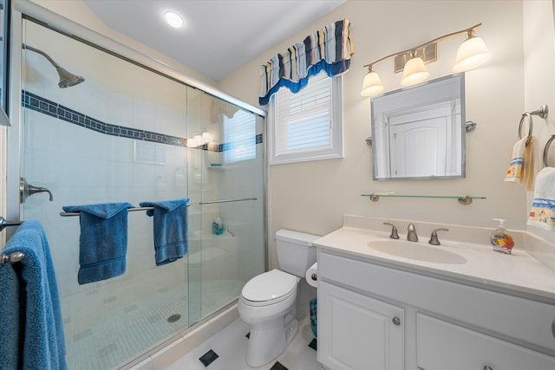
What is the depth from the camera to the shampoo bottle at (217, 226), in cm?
193.4
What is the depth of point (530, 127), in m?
0.875
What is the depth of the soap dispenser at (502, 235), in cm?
93.5
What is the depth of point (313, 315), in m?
1.444
